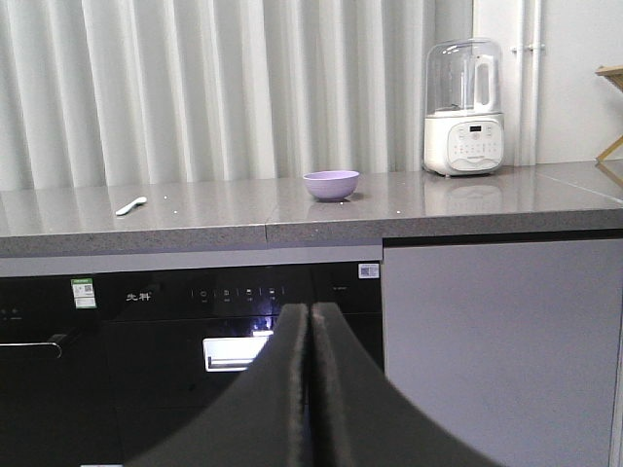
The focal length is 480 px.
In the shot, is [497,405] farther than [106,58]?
No

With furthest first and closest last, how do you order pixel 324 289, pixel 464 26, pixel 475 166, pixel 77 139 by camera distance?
pixel 77 139
pixel 464 26
pixel 475 166
pixel 324 289

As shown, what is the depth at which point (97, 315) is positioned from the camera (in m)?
1.02

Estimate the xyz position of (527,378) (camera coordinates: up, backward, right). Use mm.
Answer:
(-330, -1000, 440)

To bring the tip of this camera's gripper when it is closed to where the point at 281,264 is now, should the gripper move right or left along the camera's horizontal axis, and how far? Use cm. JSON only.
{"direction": "left", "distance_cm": 6.0}

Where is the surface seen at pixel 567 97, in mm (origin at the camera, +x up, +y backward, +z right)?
(360, -1458, 761)

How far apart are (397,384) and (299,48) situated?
1.00 meters

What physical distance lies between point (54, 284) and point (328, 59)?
3.229ft

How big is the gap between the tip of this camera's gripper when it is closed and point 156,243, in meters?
0.89

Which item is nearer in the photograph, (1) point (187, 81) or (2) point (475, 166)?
(2) point (475, 166)

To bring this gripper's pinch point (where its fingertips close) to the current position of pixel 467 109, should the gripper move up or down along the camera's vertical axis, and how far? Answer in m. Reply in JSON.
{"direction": "up", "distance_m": 0.329}

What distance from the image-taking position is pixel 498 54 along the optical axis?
129.0cm

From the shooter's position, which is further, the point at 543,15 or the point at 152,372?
the point at 543,15

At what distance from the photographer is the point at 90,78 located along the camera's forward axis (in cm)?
159.0

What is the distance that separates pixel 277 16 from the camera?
58.00 inches

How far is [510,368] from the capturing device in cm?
99.6

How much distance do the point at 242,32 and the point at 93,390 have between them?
107.9 cm

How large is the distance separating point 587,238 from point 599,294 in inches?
4.62

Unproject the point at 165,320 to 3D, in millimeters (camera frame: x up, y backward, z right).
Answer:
(-214, -1012, -304)

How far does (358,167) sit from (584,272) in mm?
780

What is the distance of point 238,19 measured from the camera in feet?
4.91

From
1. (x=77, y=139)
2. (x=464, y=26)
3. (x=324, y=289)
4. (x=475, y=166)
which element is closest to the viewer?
(x=324, y=289)

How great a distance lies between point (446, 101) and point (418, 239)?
2.099 feet

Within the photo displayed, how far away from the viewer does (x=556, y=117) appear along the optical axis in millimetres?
1472

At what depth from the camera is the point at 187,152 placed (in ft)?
5.16

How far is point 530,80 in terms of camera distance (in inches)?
56.64

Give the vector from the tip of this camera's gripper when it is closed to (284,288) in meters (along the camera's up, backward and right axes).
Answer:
(-0.113, -0.862, -0.055)
